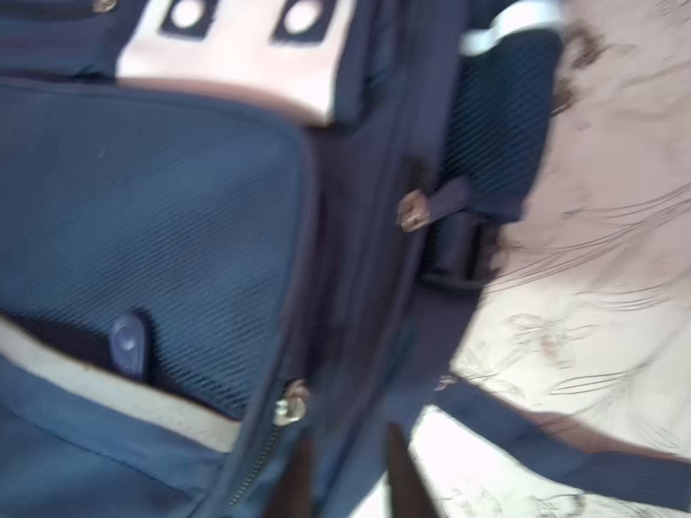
Query: Along the line the hand is pointing, how far ahead of the fingertips does the loose strap at pixel <573, 454> lie (centimetres)? A rough figure will do. Answer in JSON.
Result: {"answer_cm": 6}
Query: is the loose strap at pixel <573, 454> on the gripper's right side
Answer in JSON.
Result: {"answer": true}
